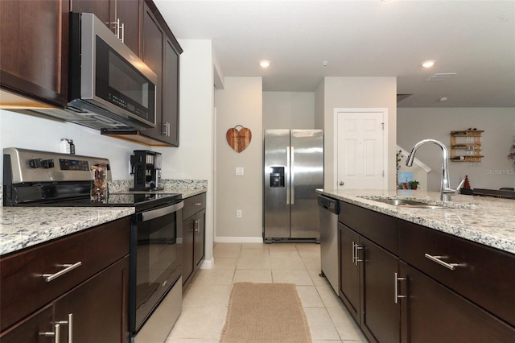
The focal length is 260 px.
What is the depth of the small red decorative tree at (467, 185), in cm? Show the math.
Endpoints: (465, 175), (471, 195)
Real size ≈ 21.9 cm
Apparent size = √((471 - 465)² + (195 - 175)²) = 21 px
Depth = focal length · real size / apparent size = 260 · 21.9 / 21 = 271.1 cm
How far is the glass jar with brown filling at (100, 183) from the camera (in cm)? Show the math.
Endpoints: (99, 163), (99, 202)
Real size ≈ 22.7 cm
Apparent size = 202 - 163 = 39 px
Depth = focal length · real size / apparent size = 260 · 22.7 / 39 = 151.3 cm
